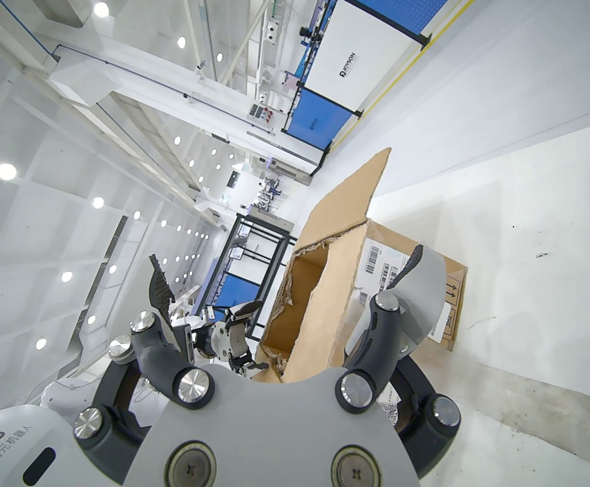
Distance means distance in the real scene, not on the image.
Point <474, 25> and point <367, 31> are 132.1 centimetres apart.
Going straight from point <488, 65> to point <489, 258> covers 168.1 centimetres.
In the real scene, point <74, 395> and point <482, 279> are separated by 79.4 centimetres, point to point.
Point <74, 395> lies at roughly 45.7 centimetres from the camera.
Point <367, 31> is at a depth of 232.3 centimetres.
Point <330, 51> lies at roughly 276.2 centimetres from the camera.
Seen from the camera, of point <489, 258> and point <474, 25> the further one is point <474, 25>.
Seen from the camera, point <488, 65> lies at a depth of 114.8 centimetres.
